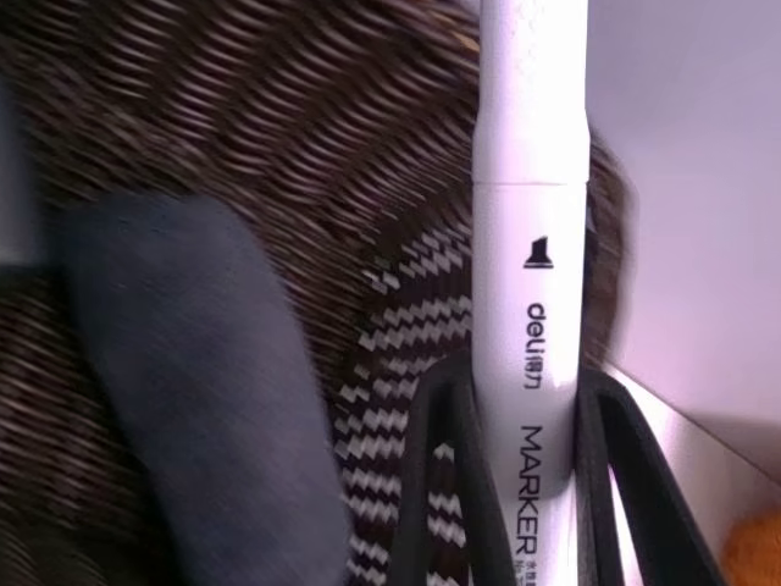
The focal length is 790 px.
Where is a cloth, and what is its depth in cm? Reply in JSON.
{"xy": [192, 337], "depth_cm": 20.8}
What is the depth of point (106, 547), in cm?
23.5
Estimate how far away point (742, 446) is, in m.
0.457
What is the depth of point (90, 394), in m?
0.235
